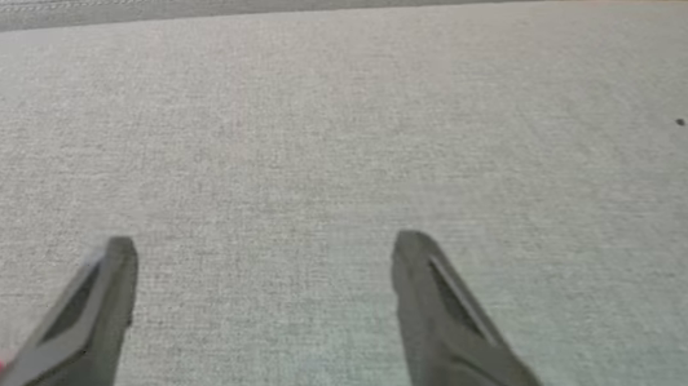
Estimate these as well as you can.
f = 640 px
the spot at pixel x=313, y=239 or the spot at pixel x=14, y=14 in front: The spot at pixel x=313, y=239.
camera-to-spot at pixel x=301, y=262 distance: 190 mm.
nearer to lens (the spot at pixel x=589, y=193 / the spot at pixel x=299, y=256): The spot at pixel x=299, y=256.
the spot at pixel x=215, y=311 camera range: 174 mm.
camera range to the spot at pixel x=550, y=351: 171 mm.
